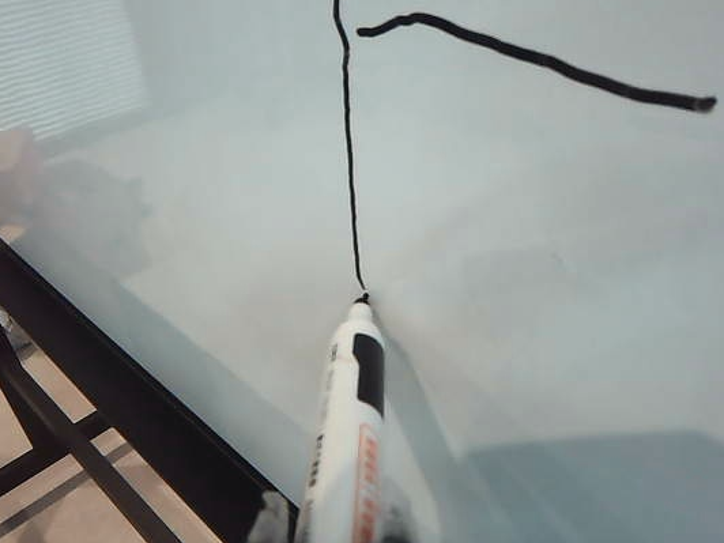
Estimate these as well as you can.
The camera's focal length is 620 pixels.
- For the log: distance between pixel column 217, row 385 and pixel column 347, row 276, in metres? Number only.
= 0.165
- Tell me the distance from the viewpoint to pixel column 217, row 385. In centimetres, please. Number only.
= 32.7
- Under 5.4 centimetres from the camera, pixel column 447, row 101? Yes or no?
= no
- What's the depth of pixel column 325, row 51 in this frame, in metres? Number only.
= 0.151
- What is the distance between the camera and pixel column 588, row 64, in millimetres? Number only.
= 105
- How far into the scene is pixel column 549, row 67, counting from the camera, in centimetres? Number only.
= 11.0
